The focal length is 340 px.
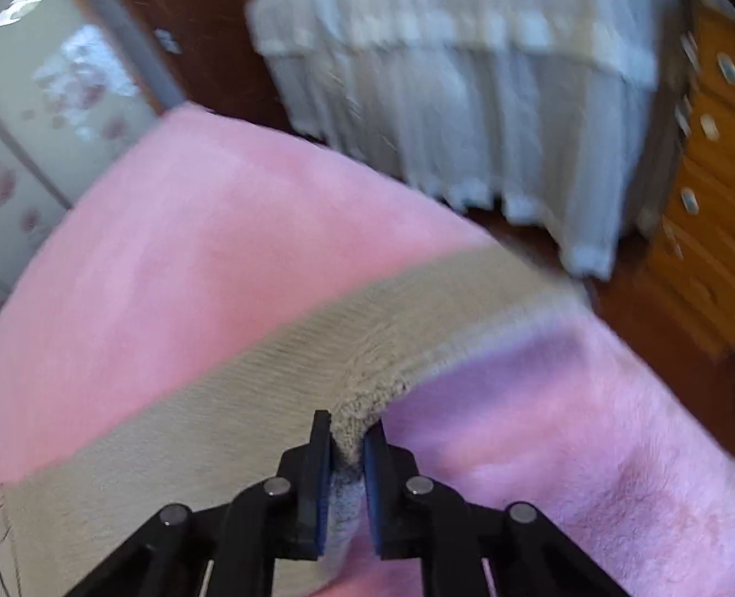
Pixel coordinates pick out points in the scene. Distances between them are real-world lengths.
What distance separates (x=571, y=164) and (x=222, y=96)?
7.827ft

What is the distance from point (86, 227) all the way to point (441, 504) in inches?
34.38

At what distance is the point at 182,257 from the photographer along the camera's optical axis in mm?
291

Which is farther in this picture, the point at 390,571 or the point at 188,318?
the point at 188,318

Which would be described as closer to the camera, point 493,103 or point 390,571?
point 390,571

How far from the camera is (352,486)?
0.109 m

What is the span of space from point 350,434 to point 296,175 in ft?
0.851

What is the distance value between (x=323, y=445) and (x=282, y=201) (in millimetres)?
236

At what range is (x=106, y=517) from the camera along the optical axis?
6.00 inches

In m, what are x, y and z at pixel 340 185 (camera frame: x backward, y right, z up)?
(-0.274, -0.022, 0.096)

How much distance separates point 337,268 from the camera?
219 mm

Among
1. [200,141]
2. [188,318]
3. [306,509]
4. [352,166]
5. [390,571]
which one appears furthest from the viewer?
[200,141]

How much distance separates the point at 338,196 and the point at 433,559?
0.254 meters

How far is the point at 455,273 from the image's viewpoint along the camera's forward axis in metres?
0.186

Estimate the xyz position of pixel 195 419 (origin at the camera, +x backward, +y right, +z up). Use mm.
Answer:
(-183, -108, -75)

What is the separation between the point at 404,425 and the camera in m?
0.147

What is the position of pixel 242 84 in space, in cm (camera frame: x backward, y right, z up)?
(-202.8, -88.9, 162.9)

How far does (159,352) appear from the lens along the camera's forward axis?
23.1 cm

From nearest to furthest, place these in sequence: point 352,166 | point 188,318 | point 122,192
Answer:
point 188,318
point 352,166
point 122,192

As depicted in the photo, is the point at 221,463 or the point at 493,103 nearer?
the point at 221,463

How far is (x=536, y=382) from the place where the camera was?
145 mm

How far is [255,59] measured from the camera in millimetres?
1963

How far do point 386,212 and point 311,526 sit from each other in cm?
21.4
